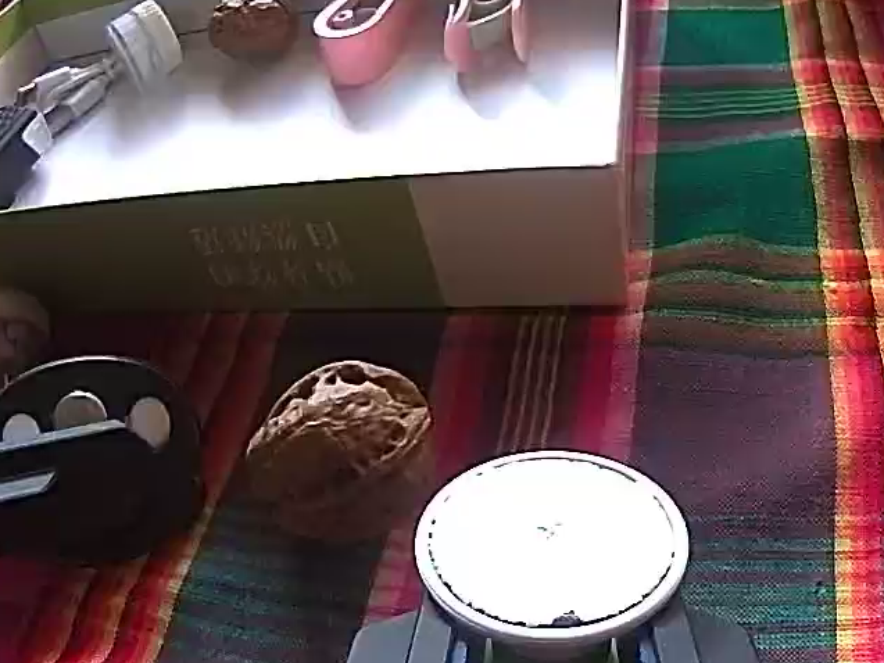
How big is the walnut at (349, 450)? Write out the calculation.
Physical size: about 3.0 cm
Edges: (247, 450), (429, 450)
Apparent size = 429 - 247 = 182 px
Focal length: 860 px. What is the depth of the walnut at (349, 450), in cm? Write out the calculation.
Distance from the camera = focal length * physical size / apparent size = 860 * 3.0 / 182 = 14.2 cm
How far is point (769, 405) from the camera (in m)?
0.151
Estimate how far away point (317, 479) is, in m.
0.130
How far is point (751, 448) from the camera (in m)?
0.146
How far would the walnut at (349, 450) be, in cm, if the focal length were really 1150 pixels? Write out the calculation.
Distance from the camera = focal length * physical size / apparent size = 1150 * 3.0 / 182 = 19.0 cm
